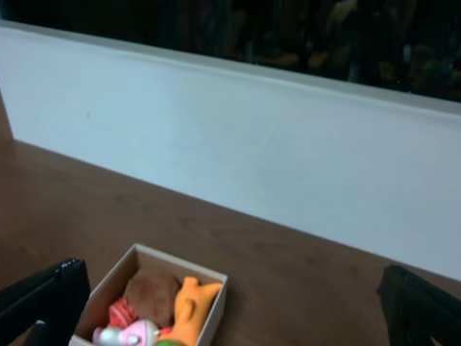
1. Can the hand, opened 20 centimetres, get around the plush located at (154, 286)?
yes
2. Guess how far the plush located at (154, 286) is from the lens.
approx. 52.8 centimetres
